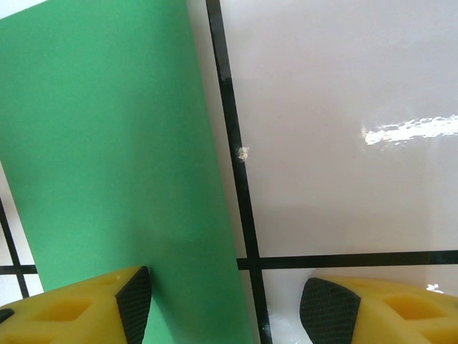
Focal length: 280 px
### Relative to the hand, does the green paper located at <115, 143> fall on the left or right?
From what I can see, left.

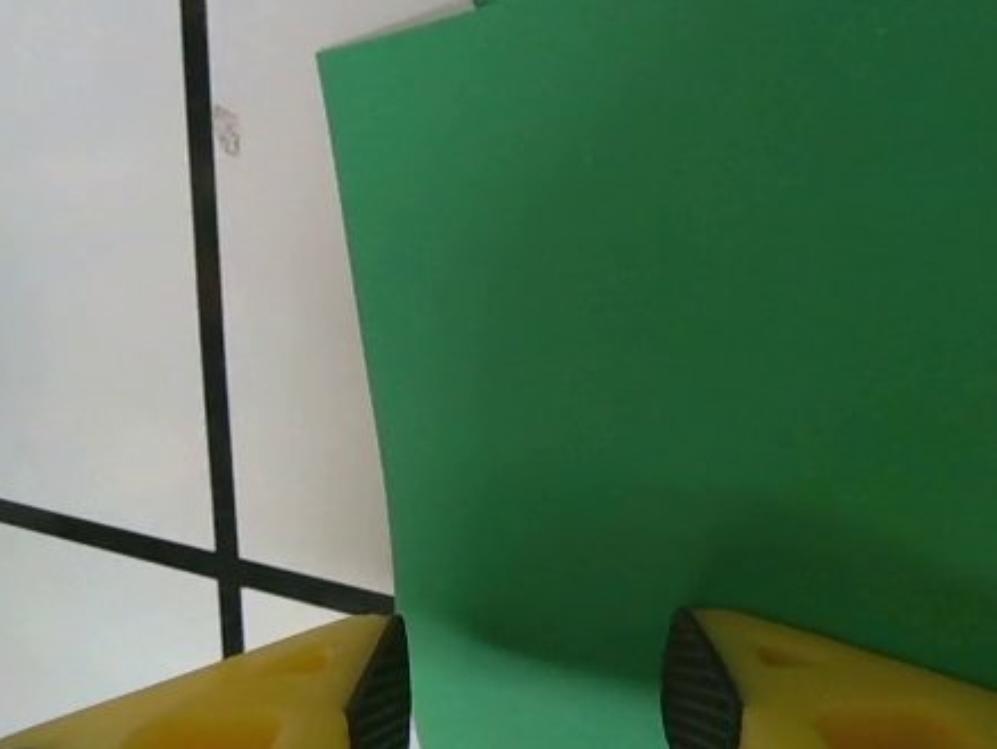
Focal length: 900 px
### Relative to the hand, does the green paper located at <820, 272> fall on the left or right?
From what I can see, right.

